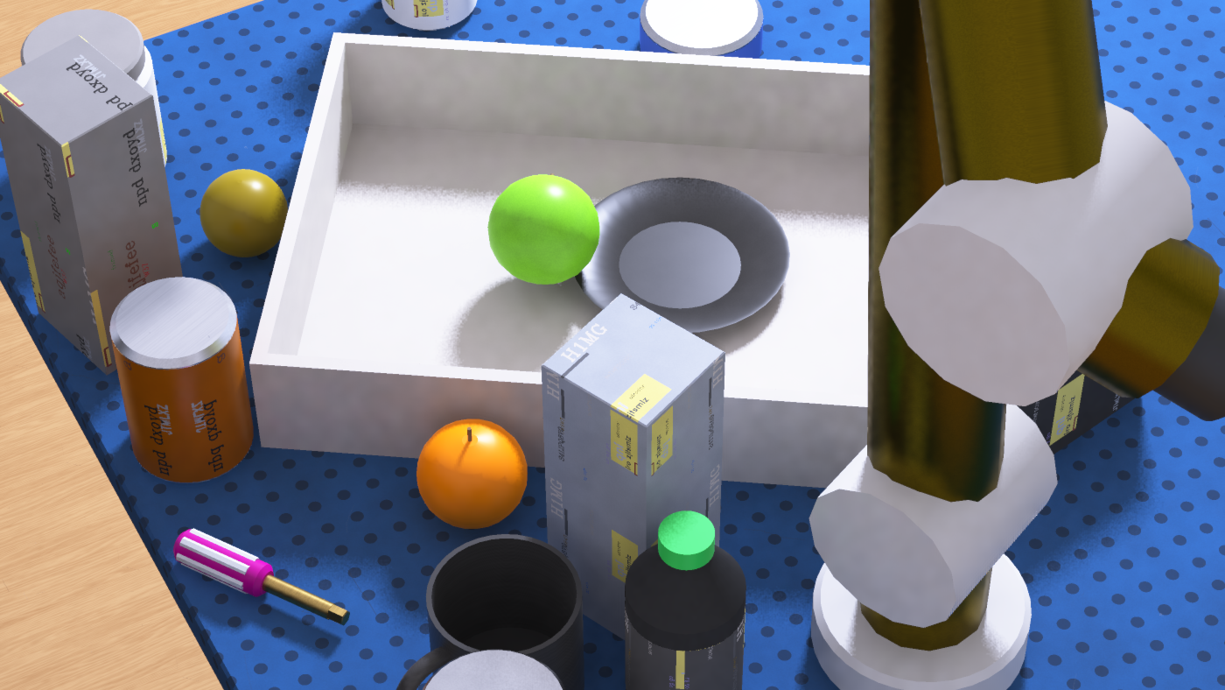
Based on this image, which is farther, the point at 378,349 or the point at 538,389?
the point at 378,349

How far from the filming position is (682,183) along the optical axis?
189.8 centimetres

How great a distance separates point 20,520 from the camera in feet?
9.469

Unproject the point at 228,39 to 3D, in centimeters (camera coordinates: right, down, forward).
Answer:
(-26.9, -21.4, 202.5)

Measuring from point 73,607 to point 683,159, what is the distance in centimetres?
111.3

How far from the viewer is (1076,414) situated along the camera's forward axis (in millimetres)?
1745

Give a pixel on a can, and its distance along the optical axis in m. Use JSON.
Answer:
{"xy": [183, 379], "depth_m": 1.674}

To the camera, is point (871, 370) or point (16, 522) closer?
point (871, 370)

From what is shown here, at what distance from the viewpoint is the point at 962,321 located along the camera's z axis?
1.217 m

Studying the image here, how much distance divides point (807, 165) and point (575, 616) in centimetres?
47.3

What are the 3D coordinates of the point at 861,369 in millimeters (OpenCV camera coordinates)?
(155, 16, 1802)

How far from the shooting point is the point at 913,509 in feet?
4.958

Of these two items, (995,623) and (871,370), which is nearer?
(871,370)

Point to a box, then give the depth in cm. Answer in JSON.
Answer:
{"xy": [86, 189], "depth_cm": 169.9}

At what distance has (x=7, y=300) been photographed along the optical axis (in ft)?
10.156

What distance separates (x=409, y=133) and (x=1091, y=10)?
81.2 cm

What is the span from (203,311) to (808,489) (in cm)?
37.6

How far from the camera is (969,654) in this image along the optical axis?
1.610m

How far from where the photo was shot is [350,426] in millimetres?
1743
